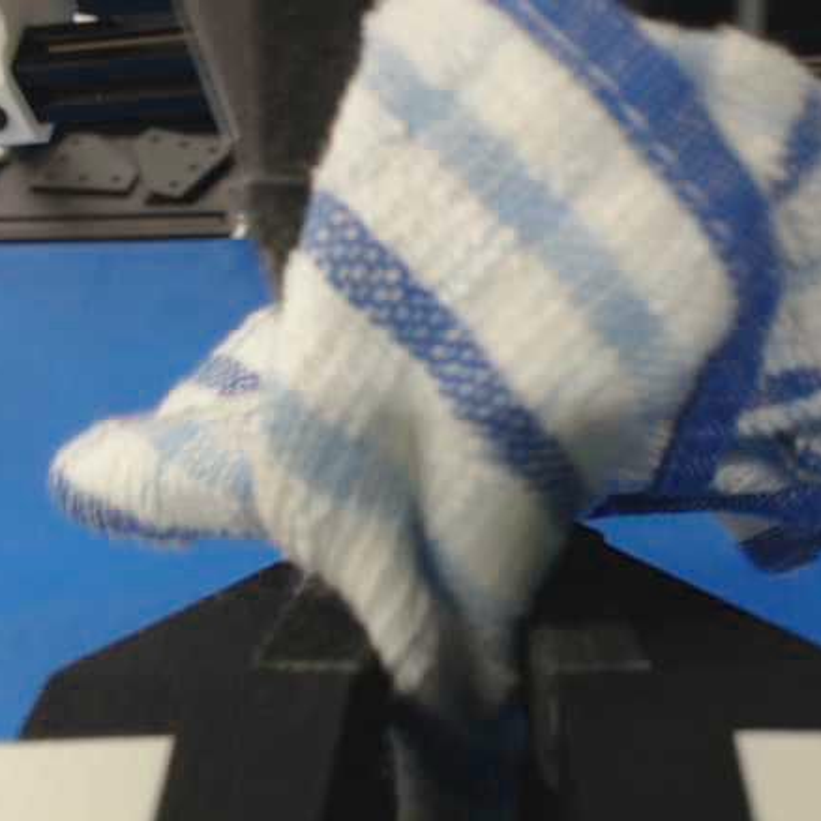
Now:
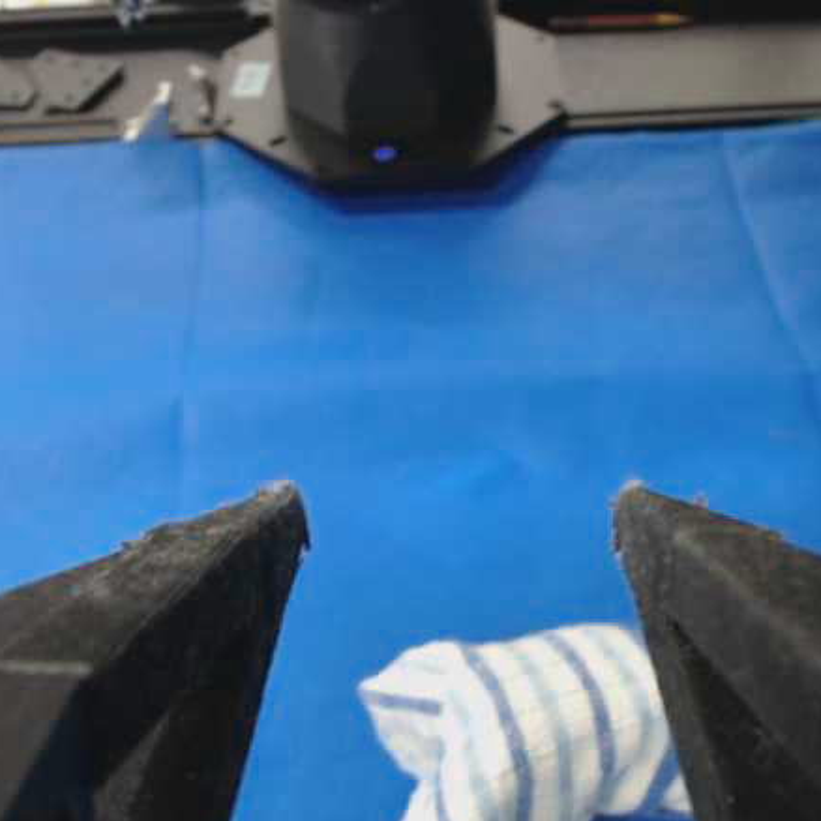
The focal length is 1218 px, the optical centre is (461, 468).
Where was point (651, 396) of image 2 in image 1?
out of view
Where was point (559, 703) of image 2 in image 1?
out of view
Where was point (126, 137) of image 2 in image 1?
[235, 234]
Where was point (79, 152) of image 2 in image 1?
[182, 248]
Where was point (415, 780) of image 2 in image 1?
out of view
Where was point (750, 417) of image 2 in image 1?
out of view
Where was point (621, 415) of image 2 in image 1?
[820, 601]
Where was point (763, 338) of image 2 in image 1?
out of view
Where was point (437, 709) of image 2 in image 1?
out of view
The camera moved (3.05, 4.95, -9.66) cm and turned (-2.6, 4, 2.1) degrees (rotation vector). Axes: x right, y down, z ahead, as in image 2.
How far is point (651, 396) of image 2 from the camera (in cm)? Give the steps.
In image 1: out of view, so can't triangulate
Estimated depth ≈ 57.5 cm
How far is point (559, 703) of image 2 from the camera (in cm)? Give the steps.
In image 1: out of view, so can't triangulate
Estimated depth ≈ 36.5 cm
